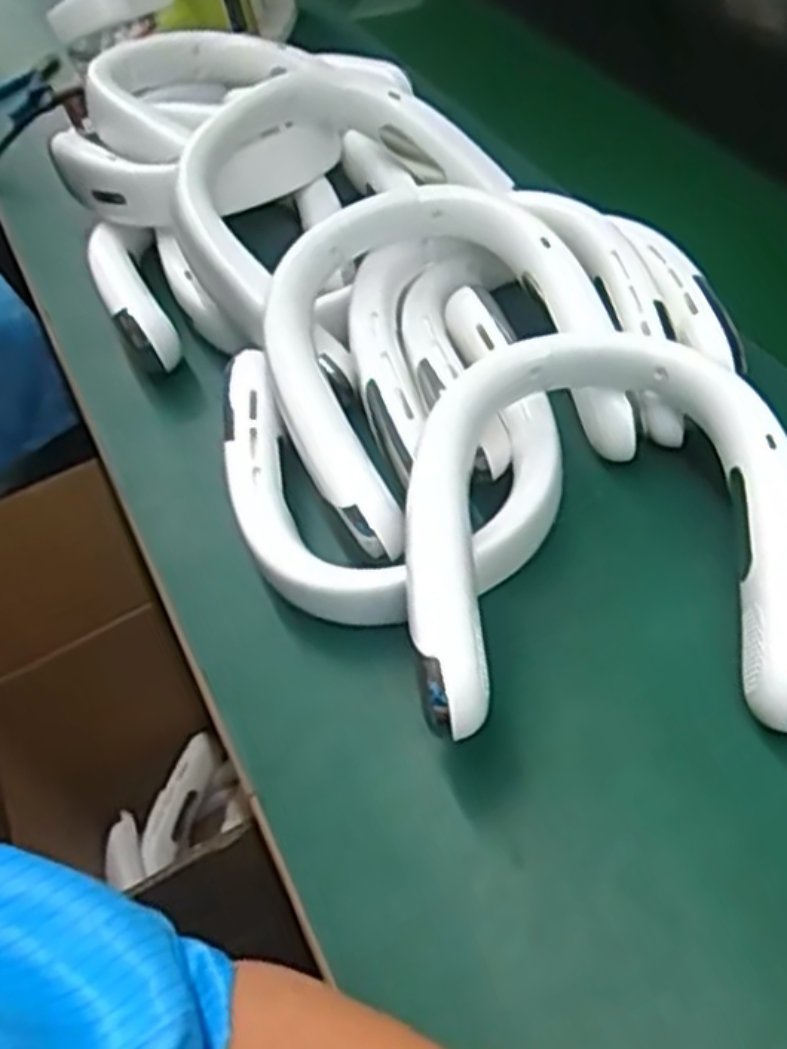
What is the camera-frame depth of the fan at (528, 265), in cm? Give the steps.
Edges: (278, 268), (401, 554)
Actual span parallel to the image plane ~ 18.0 cm
Span in pixels = sqrt((401 - 278)**2 + (554 - 268)**2) = 311 px
Focal length ~ 980 px
Depth = focal length * actual span / span in pixels = 980 * 18.0 / 311 = 56.7 cm
